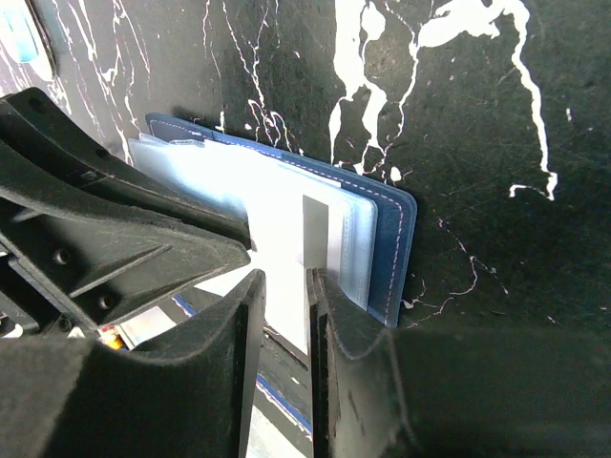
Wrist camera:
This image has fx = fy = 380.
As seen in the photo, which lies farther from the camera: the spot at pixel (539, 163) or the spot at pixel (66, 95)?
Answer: spot at pixel (66, 95)
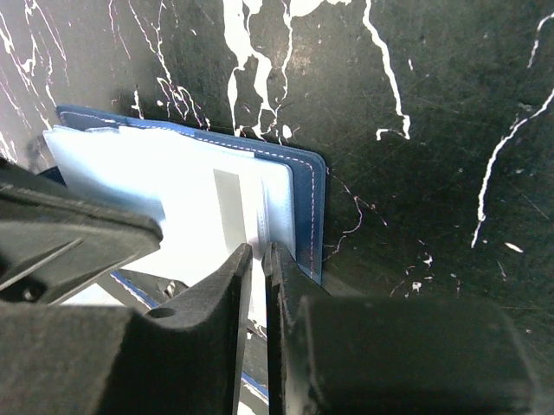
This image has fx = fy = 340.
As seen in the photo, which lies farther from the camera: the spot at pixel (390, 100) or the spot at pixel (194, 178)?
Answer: spot at pixel (194, 178)
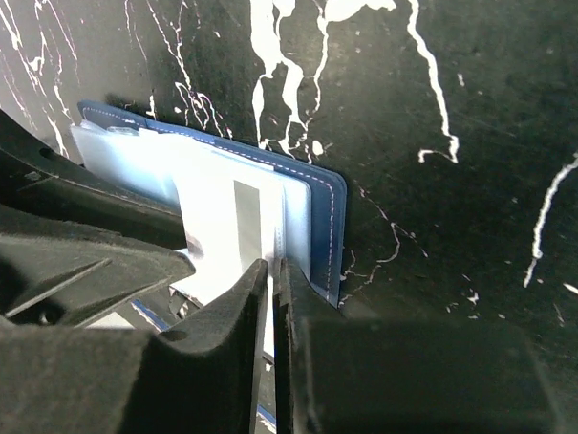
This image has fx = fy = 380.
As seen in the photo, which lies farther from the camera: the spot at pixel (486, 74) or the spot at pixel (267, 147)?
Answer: spot at pixel (267, 147)
